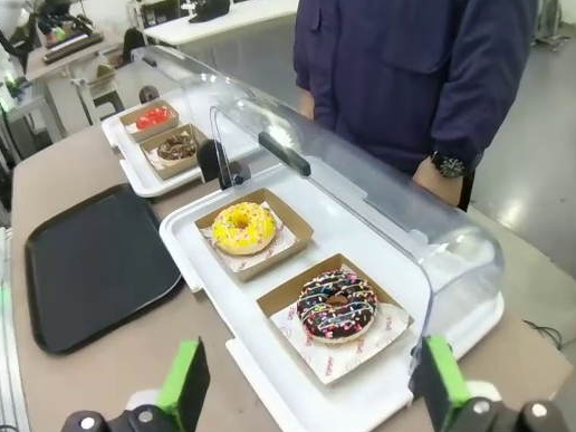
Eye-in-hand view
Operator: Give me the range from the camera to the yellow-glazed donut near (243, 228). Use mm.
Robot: 587 mm
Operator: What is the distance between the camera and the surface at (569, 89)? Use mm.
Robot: 2373 mm
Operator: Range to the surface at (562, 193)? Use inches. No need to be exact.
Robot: 65 in
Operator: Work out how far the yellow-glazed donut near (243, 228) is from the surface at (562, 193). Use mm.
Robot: 1736 mm
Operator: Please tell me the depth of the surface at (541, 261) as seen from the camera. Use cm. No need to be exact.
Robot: 137 cm
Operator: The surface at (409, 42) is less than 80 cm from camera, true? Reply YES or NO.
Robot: YES
